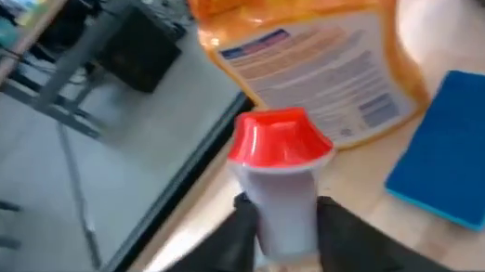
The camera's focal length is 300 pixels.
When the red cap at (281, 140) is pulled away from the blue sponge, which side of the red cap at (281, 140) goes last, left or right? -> right
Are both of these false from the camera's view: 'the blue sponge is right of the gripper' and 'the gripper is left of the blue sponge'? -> no
